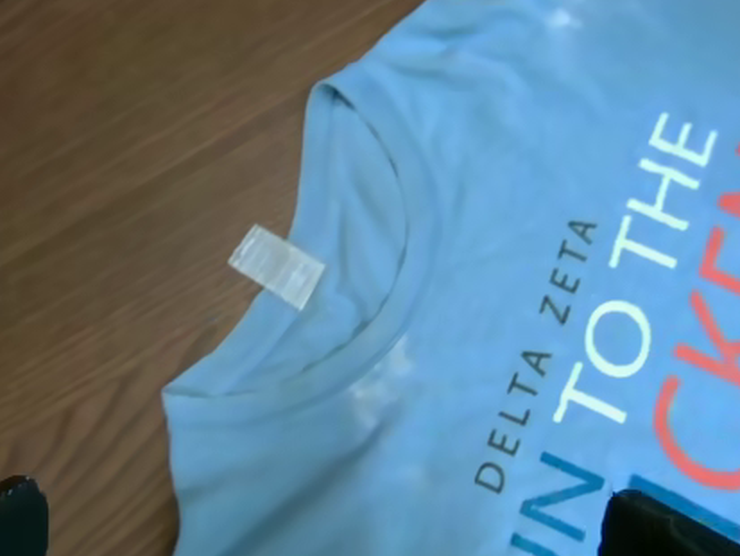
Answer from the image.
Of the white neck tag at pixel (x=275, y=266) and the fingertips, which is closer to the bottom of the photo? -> The fingertips.
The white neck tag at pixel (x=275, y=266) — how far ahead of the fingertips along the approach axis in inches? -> 8.6 inches.
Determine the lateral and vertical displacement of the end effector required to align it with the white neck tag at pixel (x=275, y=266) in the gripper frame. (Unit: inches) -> 1.1 inches left, 1.9 inches down.
